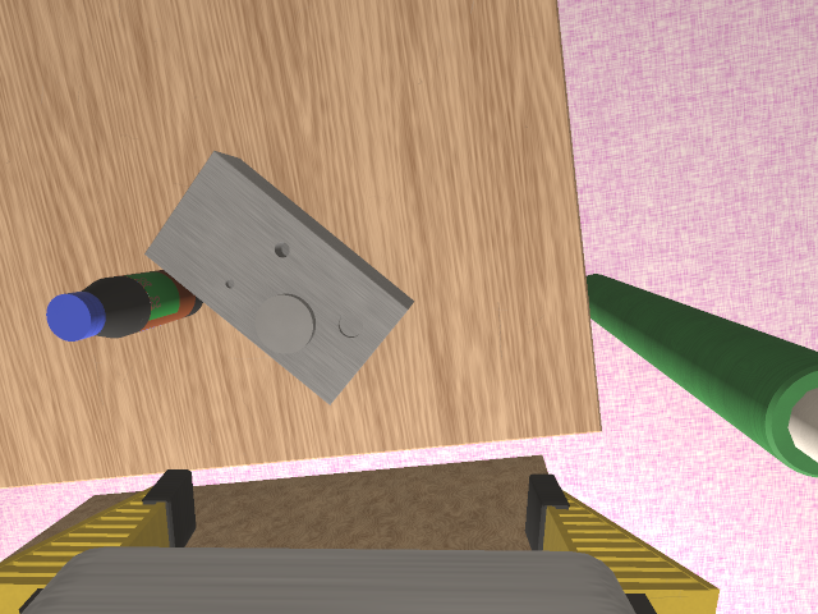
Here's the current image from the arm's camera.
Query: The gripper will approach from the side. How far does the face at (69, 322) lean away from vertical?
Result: 90 deg
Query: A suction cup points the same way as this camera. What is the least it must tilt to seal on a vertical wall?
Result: 79 deg
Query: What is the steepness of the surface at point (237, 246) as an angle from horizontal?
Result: 0 deg
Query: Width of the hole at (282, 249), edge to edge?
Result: 0.01 metres
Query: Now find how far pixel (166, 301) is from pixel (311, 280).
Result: 0.11 metres
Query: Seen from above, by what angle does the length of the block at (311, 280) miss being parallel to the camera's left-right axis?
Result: 39 deg
